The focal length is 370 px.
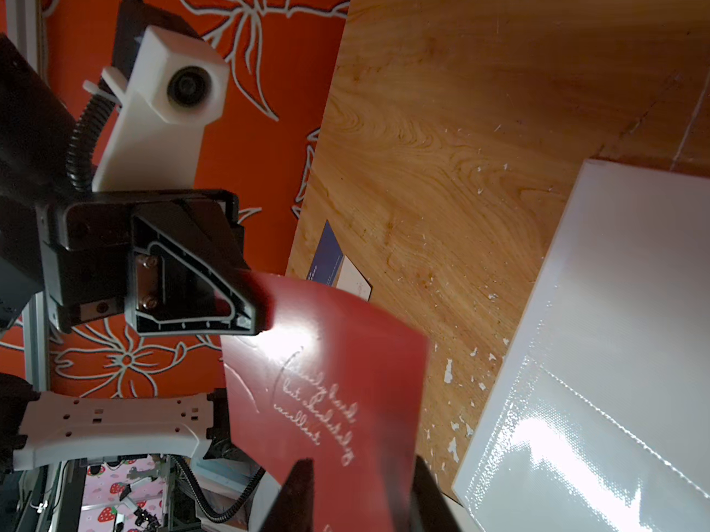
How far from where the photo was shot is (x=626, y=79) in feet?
0.686

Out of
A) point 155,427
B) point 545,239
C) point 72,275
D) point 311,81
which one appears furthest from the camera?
point 311,81

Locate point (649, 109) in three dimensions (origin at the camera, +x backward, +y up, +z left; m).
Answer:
(-0.196, 0.078, -0.158)

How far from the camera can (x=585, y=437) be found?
0.199 meters

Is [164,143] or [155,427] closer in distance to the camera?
[164,143]

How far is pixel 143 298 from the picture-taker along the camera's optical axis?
19.4 cm

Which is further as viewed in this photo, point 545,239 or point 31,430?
point 31,430

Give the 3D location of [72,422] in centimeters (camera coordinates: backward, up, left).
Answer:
(-40.0, -15.9, 30.6)

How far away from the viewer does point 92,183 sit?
0.189 metres

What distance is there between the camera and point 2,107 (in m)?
0.205

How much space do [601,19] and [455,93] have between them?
0.431 feet

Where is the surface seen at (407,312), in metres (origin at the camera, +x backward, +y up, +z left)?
(-0.375, -0.045, -0.054)

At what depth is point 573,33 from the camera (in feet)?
0.799

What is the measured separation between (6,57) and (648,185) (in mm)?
349

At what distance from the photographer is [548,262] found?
235 mm

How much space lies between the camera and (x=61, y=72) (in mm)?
552

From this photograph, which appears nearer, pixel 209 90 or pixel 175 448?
pixel 209 90

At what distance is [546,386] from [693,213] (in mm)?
114

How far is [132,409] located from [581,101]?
0.529 meters

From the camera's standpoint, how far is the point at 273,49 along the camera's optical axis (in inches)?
25.21

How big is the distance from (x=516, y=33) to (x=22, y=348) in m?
0.934

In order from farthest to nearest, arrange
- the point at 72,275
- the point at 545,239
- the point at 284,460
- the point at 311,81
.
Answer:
1. the point at 311,81
2. the point at 545,239
3. the point at 72,275
4. the point at 284,460

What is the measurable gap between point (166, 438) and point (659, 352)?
0.487m
